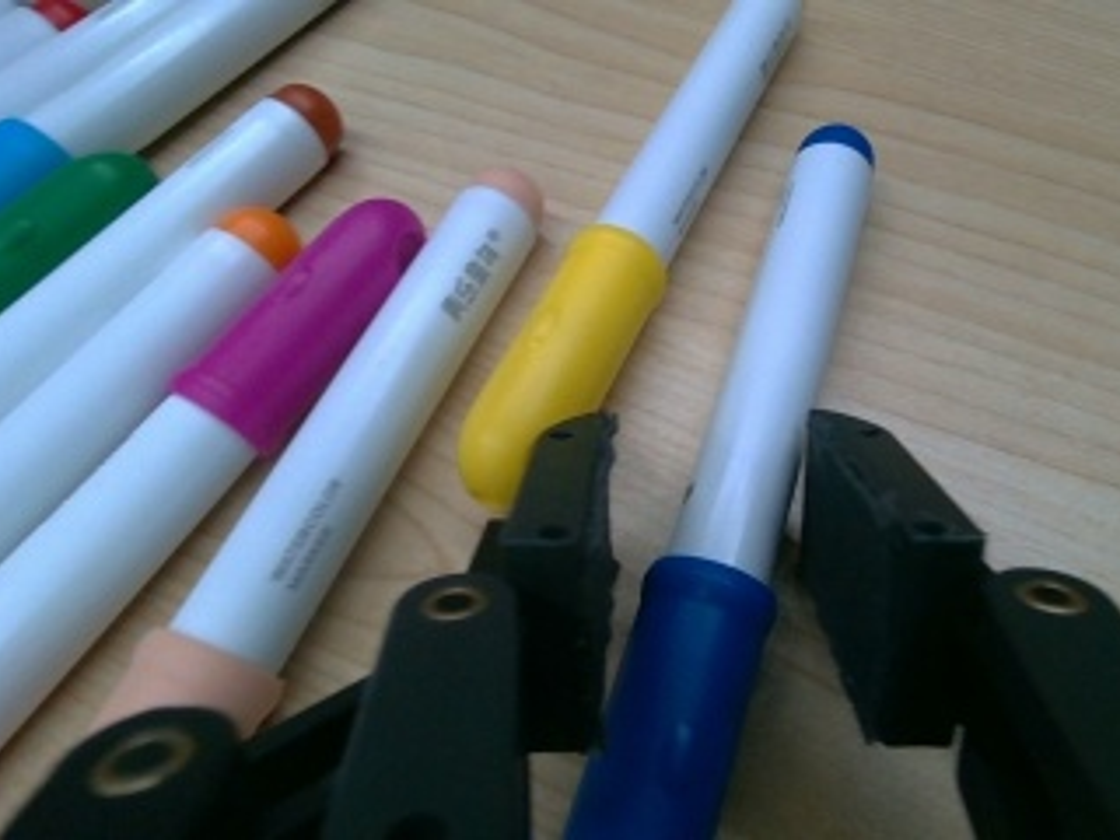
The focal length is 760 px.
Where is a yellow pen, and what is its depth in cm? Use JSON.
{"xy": [551, 376], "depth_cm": 9.9}
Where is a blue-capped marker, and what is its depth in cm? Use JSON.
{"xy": [656, 778], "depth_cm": 7.5}
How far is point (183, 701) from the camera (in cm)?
9.1
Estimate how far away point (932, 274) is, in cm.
13.9
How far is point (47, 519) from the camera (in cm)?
10.5
